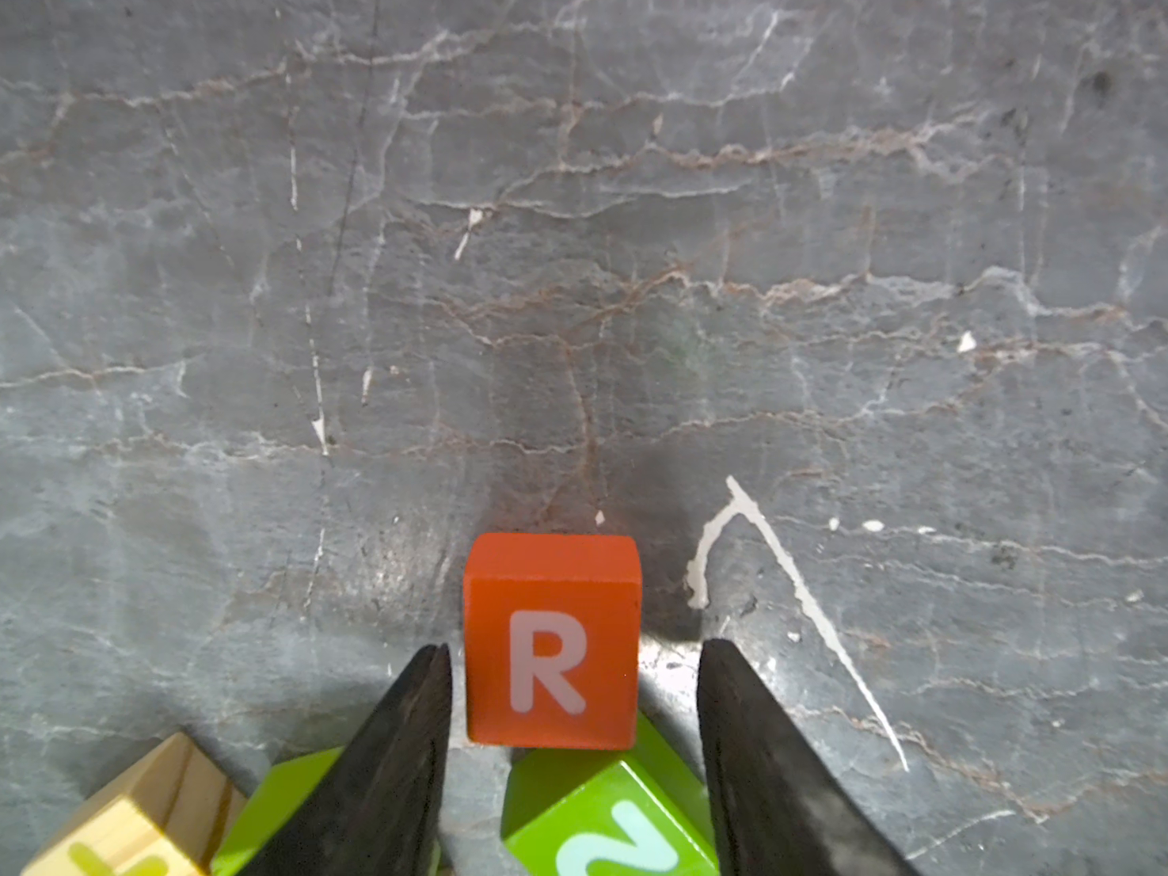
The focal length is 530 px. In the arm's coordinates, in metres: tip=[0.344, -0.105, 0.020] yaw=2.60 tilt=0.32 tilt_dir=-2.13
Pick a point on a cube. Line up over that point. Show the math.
Cube: at (588, 805)
Where the gripper would land: (576, 680)
Gap right in the image ≈ 0.001 m
Gap up in the image ≈ -0.018 m
Image right, in the arm's axes = (cos(yaw), sin(yaw)) = (cos(2.60), sin(2.60)) = (-0.857, 0.516)
Image up, in the arm's axes = (-sin(yaw), cos(yaw)) = (-0.516, -0.857)
Move = gap right * image right + gap up * image up = 0.001 * (-0.857, 0.516) + (-0.018) * (-0.516, -0.857) = (0.008, 0.016) m
New position = tip + move = (0.344, -0.105) + (0.008, 0.016) = (0.352, -0.089) m
Distance to move = sqrt(0.008^2 + 0.016^2) = 0.018 m
Lined up before the move (within 0.02 m)? 0.018 < 0.02, so yes
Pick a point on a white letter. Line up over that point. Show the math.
White letter: at (530, 621)
Where the gripper would land: (576, 680)
Gap right in the image ≈ -0.008 m
Gap up in the image ≈ 0.015 m
Image right, in the arm's axes = (cos(yaw), sin(yaw)) = (cos(2.60), sin(2.60)) = (-0.857, 0.516)
Image up, in the arm's axes = (-sin(yaw), cos(yaw)) = (-0.516, -0.857)
Move = gap right * image right + gap up * image up = -0.008 * (-0.857, 0.516) + 0.015 * (-0.516, -0.857) = (-0.001, -0.017) m
New position = tip + move = (0.344, -0.105) + (-0.001, -0.017) = (0.343, -0.122) m
Distance to move = sqrt((-0.001)^2 + (-0.017)^2) = 0.017 m
Lined up before the move (within 0.02 m)? 0.017 < 0.02, so yes
